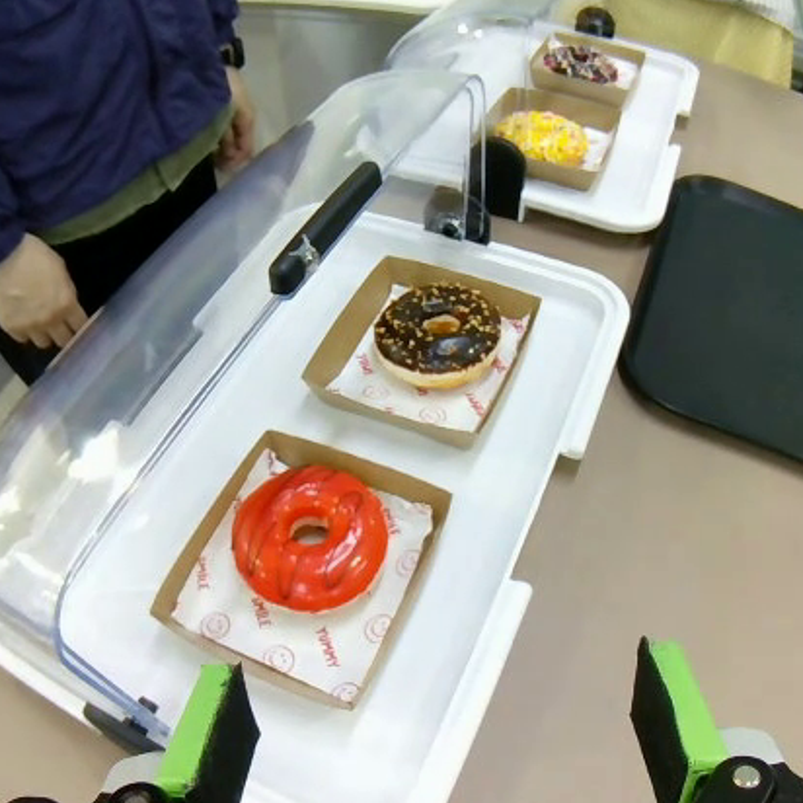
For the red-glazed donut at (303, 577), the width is 91mm.
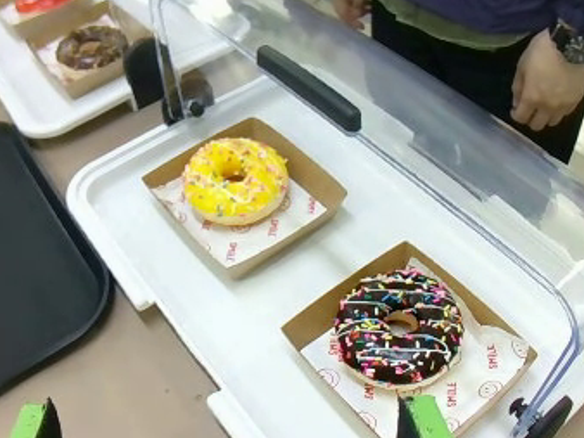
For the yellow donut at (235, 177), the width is 94mm.
